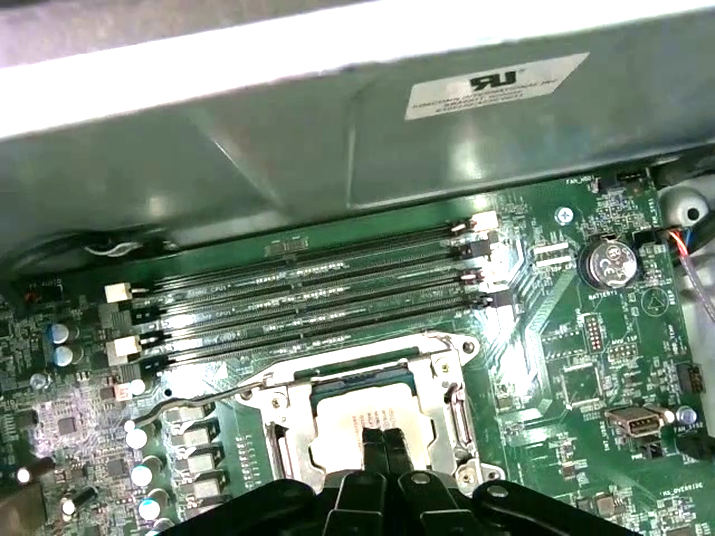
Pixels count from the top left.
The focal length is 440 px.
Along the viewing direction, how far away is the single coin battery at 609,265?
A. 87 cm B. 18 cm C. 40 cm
B.
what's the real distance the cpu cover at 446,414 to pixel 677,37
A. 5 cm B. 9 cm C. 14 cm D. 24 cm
C.
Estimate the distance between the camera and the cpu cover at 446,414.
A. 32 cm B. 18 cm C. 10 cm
B.
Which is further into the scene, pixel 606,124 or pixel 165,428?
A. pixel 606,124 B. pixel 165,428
B.
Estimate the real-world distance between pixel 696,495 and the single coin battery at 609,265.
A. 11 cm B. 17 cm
A.
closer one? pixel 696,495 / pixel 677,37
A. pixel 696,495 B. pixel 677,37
B.
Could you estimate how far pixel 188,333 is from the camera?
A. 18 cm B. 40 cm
A.
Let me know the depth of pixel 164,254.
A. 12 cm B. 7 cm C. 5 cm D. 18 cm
D.
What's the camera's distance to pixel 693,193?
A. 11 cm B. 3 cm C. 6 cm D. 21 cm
D.
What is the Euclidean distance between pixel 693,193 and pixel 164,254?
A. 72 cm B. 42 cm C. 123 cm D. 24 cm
D.
